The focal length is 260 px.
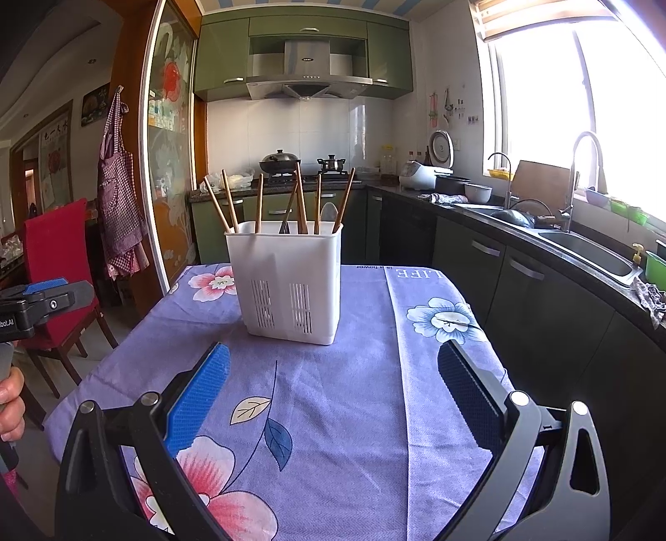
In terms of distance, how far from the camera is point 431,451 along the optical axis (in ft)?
0.61

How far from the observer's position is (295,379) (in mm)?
285

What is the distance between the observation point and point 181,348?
12.68 inches

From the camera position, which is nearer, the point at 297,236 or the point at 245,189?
the point at 297,236

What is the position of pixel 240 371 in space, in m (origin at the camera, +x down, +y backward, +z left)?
(0.122, -0.294, 0.114)

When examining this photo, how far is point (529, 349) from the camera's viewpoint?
0.54m

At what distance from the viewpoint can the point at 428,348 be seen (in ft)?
1.08

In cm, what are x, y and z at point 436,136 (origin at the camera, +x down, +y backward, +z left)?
(-90.9, -141.3, -69.3)

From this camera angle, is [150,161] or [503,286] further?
[150,161]

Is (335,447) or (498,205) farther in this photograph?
(498,205)

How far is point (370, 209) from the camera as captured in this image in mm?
1744

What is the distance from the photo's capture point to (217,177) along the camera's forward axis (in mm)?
1739

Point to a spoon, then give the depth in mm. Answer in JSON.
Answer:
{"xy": [328, 214], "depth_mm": 318}

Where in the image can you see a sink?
(583, 245)

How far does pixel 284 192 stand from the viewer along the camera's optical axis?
1.60 meters

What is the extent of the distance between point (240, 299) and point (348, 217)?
1.57 metres

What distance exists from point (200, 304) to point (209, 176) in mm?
1702

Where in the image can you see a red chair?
[54,266]

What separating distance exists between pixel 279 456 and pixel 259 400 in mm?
75

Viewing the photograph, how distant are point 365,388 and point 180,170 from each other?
1752 mm
